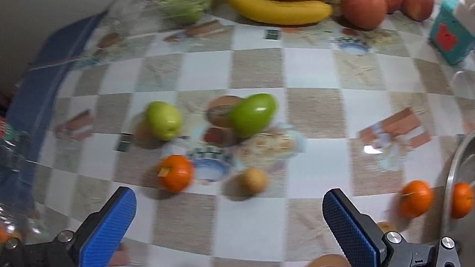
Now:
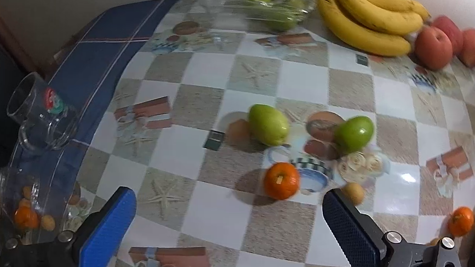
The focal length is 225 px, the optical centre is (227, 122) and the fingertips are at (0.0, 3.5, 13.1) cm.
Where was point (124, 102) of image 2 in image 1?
[59, 120]
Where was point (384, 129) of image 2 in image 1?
[297, 103]
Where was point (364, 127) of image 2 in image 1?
[261, 105]
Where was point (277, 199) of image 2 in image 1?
[173, 191]
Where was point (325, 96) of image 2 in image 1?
[225, 80]
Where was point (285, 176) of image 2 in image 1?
[172, 168]
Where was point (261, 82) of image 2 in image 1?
[163, 79]
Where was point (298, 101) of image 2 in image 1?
[197, 91]
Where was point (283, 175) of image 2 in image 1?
[169, 168]
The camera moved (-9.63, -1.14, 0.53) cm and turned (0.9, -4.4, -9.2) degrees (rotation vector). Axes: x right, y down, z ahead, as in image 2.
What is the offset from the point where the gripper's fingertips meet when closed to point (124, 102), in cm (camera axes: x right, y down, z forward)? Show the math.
In image 1: (59, 120)
Lens distortion: too large to triangulate
Depth by eye: about 31.5 cm
Right of the camera: about -15.7 cm
Down from the camera: about -3.0 cm
From the fingertips = (right, down, depth) - fingertips = (-15.7, -3.0, 31.5) - (0.0, 3.5, 13.1) = (-15.7, -6.5, 18.4) cm
Between the fingers? no
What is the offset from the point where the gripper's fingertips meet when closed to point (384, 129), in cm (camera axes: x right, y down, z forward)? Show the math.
In image 1: (297, 103)
Lens distortion: too large to triangulate
Depth by eye: about 22.7 cm
Right of the camera: about 19.3 cm
Down from the camera: about 0.8 cm
From the fingertips = (right, down, depth) - fingertips = (19.3, 0.8, 22.7) - (0.0, 3.5, 13.1) = (19.3, -2.7, 9.6) cm
Between the fingers? no
